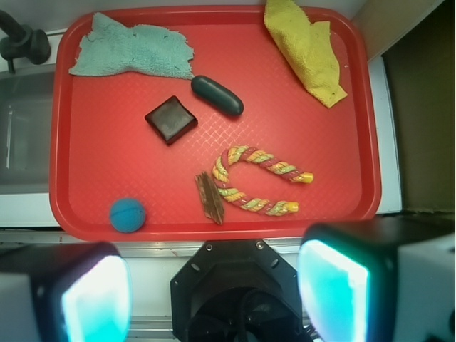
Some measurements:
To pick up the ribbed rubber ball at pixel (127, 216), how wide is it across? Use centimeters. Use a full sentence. To fit around the ribbed rubber ball at pixel (127, 216), the fingers should spread 3.9 cm.
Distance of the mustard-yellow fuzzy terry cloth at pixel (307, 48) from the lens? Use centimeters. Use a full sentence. The mustard-yellow fuzzy terry cloth at pixel (307, 48) appears at a camera distance of 28.0 cm.
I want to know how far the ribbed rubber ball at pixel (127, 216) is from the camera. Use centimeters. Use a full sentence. The ribbed rubber ball at pixel (127, 216) sits 26.1 cm from the camera.
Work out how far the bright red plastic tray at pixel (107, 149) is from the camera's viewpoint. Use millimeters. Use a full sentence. Measured from the camera, the bright red plastic tray at pixel (107, 149) is 296 mm away.
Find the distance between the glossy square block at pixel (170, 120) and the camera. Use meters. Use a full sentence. Relative to the camera, the glossy square block at pixel (170, 120) sits at a depth of 0.281 m.
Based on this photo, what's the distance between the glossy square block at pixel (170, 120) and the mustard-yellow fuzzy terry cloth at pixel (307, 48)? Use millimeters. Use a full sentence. A straight line from the glossy square block at pixel (170, 120) to the mustard-yellow fuzzy terry cloth at pixel (307, 48) would be 189 mm long.
